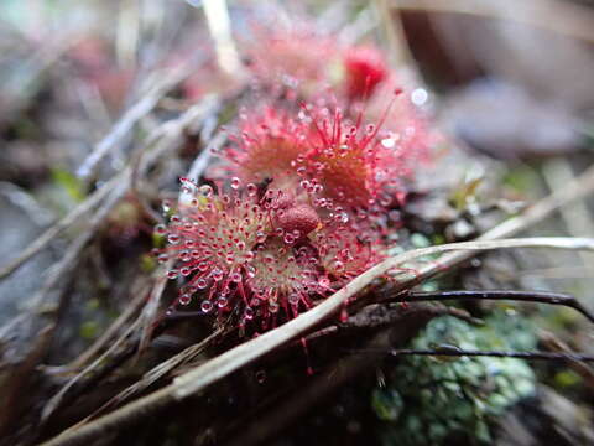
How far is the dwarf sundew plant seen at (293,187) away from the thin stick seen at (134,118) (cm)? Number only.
2.1

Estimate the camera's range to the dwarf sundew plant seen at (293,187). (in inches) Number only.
1.9

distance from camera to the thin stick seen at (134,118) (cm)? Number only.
6.0

